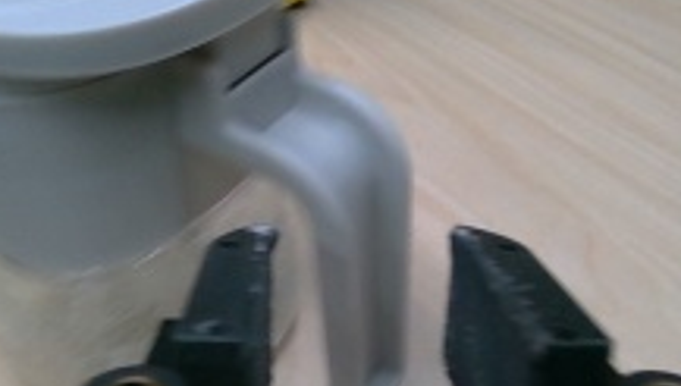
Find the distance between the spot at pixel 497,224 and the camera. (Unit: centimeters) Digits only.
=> 22.5
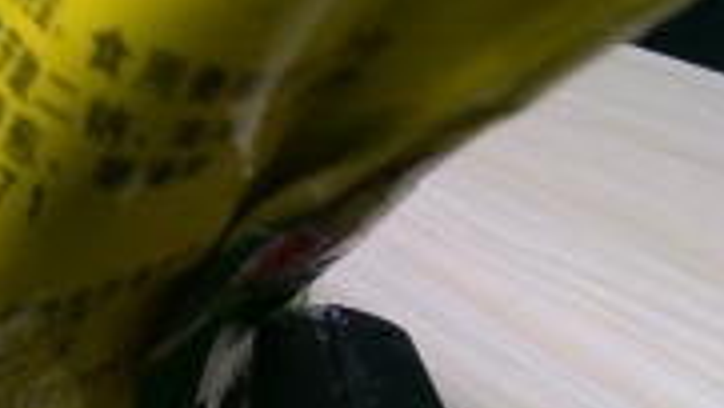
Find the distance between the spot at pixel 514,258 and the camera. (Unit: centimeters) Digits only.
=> 34.4
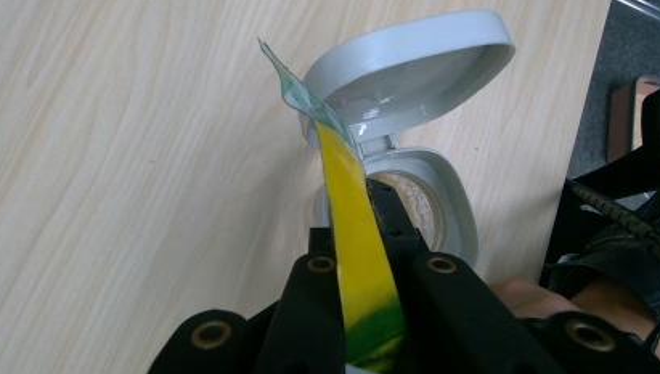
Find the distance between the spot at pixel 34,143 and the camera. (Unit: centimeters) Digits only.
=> 25.0
